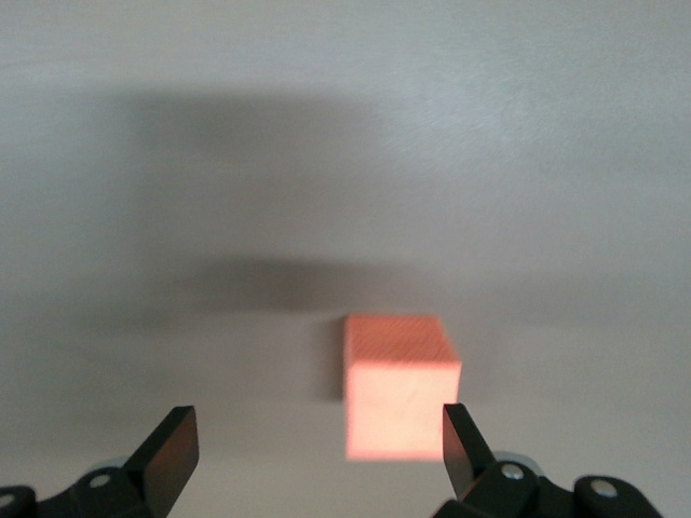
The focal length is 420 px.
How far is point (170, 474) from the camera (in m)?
0.126
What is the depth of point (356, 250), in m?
0.267
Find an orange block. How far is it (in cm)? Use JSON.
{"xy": [402, 375], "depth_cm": 23.2}
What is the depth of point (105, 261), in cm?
26.4
